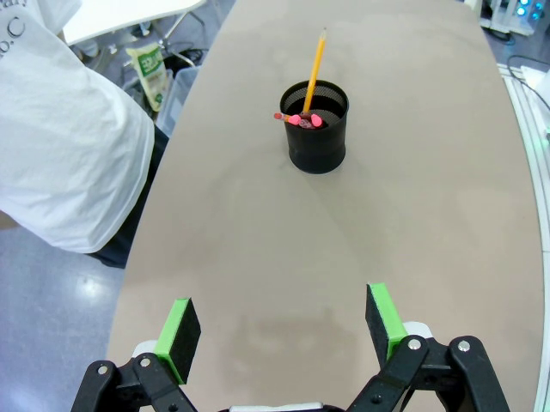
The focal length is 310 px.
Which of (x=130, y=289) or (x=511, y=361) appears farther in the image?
(x=130, y=289)

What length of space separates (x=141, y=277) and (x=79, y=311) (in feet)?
4.604

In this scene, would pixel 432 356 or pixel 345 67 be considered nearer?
pixel 432 356

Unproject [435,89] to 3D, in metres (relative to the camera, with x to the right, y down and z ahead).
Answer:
(0.272, -0.214, 0.460)

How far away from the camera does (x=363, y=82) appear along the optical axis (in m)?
0.485

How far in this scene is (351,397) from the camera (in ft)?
1.026

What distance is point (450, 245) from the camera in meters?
0.362

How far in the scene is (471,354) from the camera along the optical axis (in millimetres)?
83

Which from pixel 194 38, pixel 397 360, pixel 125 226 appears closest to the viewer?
pixel 397 360

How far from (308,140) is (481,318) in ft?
1.026

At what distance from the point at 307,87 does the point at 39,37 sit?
434 mm

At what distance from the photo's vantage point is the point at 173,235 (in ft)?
1.403

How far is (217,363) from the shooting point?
351 millimetres

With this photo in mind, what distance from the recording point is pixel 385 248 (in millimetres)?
375

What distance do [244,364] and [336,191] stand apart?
0.829 ft

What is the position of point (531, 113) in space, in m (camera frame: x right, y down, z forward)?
(0.630, -0.249, 0.558)

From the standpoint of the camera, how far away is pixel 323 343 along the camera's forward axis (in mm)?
343

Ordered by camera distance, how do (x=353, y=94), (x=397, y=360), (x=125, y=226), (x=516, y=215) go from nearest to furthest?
(x=397, y=360) < (x=516, y=215) < (x=353, y=94) < (x=125, y=226)

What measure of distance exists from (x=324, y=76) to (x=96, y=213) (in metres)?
0.486

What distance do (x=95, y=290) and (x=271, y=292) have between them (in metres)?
1.466

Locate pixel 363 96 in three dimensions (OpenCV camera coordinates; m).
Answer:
(0.140, -0.192, 0.473)

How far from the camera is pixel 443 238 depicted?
36.7 cm

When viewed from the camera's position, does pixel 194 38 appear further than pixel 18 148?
Yes
